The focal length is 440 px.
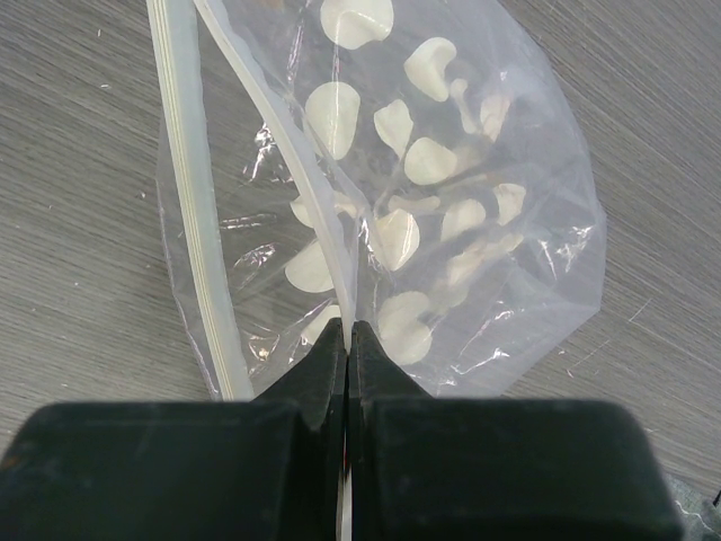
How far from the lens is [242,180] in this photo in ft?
0.787

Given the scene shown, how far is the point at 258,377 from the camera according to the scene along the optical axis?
25.6cm

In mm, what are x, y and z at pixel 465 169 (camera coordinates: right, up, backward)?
(76, 73, -304)

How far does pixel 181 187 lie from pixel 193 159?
17mm

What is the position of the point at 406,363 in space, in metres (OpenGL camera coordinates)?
(0.033, -0.056, -0.284)

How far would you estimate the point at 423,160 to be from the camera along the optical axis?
295mm

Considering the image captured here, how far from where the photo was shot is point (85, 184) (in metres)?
0.210

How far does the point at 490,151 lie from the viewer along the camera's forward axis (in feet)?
1.010

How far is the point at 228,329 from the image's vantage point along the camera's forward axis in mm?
252

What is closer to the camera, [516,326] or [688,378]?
[516,326]

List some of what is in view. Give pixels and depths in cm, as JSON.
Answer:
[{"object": "zip-top bag", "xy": [462, 224], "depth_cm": 30.2}]

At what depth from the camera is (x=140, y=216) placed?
21.9cm

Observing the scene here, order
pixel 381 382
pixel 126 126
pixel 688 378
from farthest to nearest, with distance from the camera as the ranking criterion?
pixel 688 378
pixel 126 126
pixel 381 382

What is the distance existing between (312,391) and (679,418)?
40.2 cm

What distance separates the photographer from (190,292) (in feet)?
0.780

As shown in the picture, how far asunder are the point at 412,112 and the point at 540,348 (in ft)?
0.613

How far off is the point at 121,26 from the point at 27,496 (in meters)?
0.245

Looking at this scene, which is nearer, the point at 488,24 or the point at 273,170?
the point at 273,170
